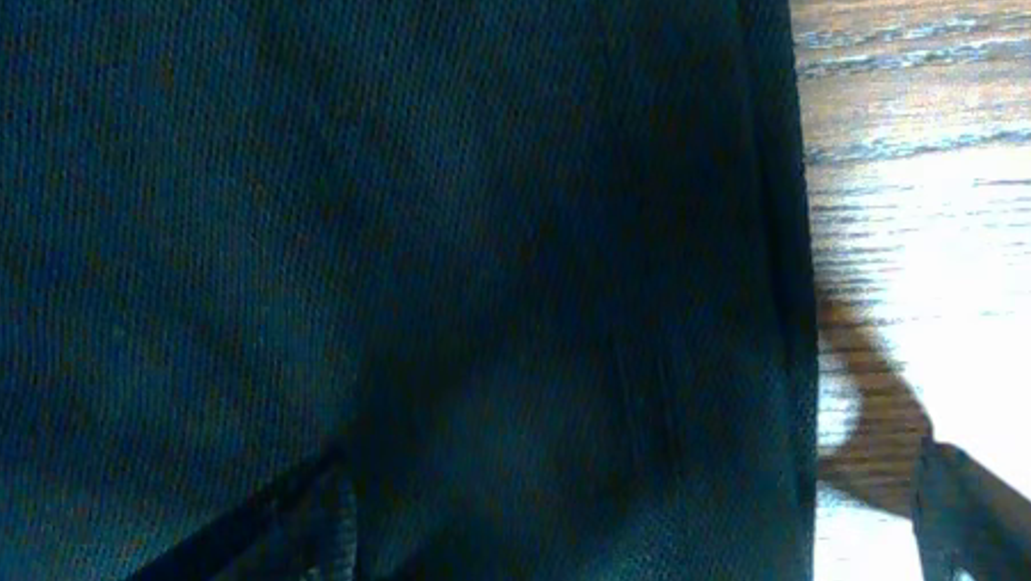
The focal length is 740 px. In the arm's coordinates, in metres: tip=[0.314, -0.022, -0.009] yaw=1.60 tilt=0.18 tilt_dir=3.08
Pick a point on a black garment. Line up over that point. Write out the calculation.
Black garment: at (341, 117)
Spot straight below the gripper: (604, 489)
Error right in the picture ≈ -0.031 m
Error up in the picture ≈ 0.047 m
Picture right, in the arm's axes = (cos(yaw), sin(yaw)) = (cos(1.60), sin(1.60)) = (-0.029, 1.000)
Picture up, in the arm's axes = (-sin(yaw), cos(yaw)) = (-1.000, -0.029)
Move = error right × picture right + error up × picture up = -0.031 × (-0.029, 1.000) + 0.047 × (-1.000, -0.029) = (-0.046, -0.032) m
New position = tip + move = (0.314, -0.022) + (-0.046, -0.032) = (0.268, -0.054) m
Distance to move = √((-0.046)² + (-0.032)²) = 0.056 m
Lined up already (within 0.02 m)? 0.056 ≥ 0.02, so no
